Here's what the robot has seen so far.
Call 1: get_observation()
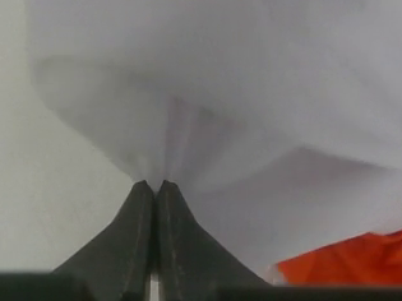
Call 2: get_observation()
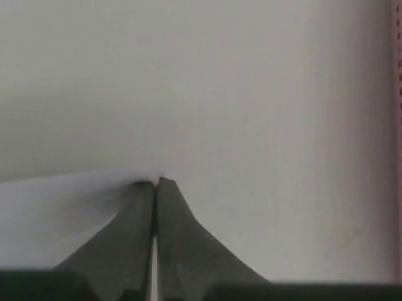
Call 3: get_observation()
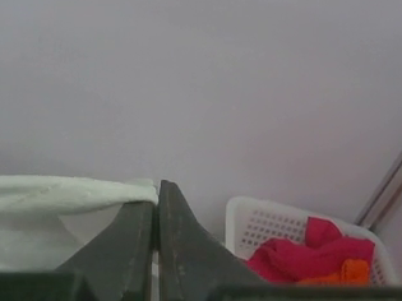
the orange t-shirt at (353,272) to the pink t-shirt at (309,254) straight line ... 66 millimetres.
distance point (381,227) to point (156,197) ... 779 millimetres.
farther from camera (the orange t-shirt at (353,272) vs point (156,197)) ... The orange t-shirt at (353,272).
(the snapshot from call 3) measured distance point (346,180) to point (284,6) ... 315 millimetres.
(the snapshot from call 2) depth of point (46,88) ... 333 millimetres.
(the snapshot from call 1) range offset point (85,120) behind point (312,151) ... 64 millimetres.
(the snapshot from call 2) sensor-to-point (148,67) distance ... 350 millimetres.
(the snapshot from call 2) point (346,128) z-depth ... 370 millimetres.
